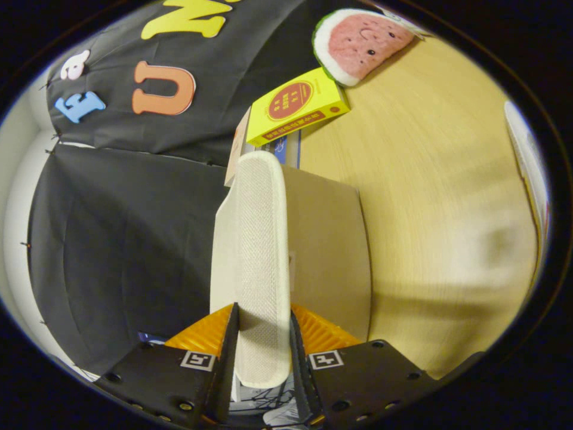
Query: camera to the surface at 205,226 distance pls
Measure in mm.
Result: 907 mm
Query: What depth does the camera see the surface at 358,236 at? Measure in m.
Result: 0.240 m
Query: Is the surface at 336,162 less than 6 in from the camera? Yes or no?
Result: no
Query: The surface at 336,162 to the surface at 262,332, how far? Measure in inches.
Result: 13.3 in
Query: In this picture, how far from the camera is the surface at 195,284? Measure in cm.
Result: 86.2 cm
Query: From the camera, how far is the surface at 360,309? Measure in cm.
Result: 20.0 cm
